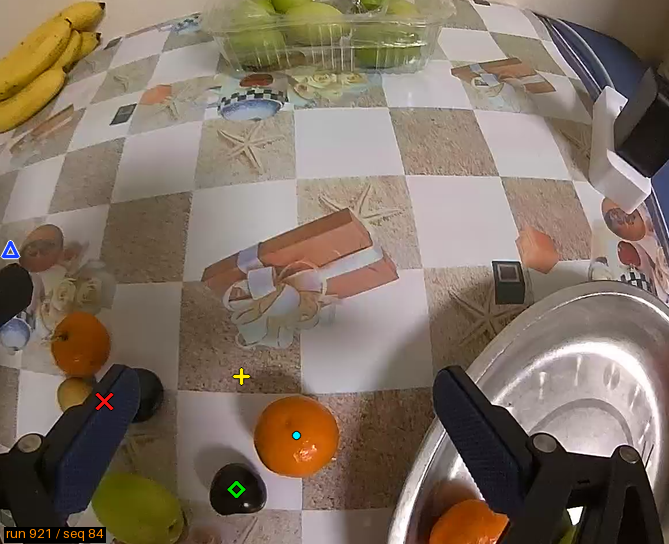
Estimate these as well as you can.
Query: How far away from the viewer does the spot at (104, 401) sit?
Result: About 7.4 centimetres.
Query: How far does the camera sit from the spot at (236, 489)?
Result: About 13.3 centimetres.
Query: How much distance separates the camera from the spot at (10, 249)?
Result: About 19.7 centimetres.
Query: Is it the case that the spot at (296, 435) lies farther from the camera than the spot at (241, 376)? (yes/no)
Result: No.
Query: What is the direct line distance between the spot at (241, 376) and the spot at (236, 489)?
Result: About 5.8 centimetres.
